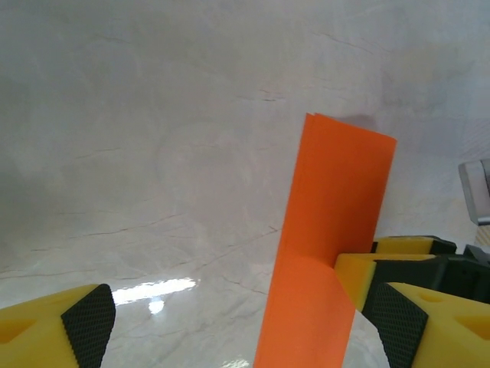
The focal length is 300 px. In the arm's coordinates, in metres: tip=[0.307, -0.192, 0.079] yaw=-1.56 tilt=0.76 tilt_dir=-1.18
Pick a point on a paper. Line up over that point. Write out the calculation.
Paper: pixel (337, 192)
Spot straight below the gripper: (153, 242)
Gap right in the picture ≈ 0.137 m
Gap up in the picture ≈ 0.005 m
Picture right, in the arm's axes = (cos(yaw), sin(yaw)) = (cos(-1.56), sin(-1.56)) = (0.011, -1.000)
Picture up, in the arm's axes = (-sin(yaw), cos(yaw)) = (1.000, 0.011)
Move = gap right · picture right + gap up · picture up = 0.137 · (0.011, -1.000) + 0.005 · (1.000, 0.011) = (0.007, -0.137) m
New position = tip + move = (0.307, -0.192) + (0.007, -0.137) = (0.314, -0.329) m
Length of the move = √(0.007² + (-0.137)²) = 0.137 m
Already lined up (within 0.02 m)? 0.137 ≥ 0.02, so no
